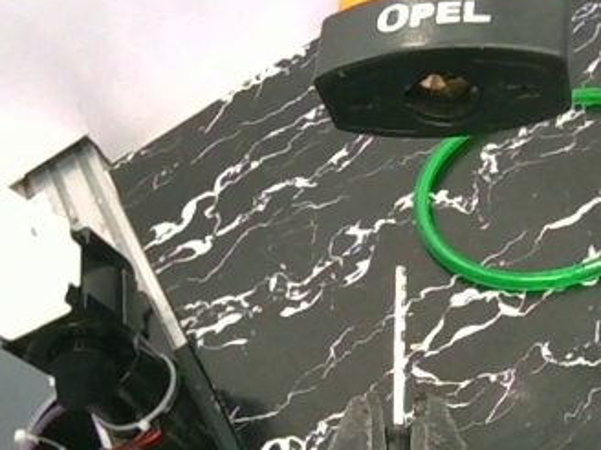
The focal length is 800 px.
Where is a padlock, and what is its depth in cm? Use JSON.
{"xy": [440, 64], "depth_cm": 13.7}
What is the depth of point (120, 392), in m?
0.51
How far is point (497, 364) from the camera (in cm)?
52.9
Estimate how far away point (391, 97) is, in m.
0.15
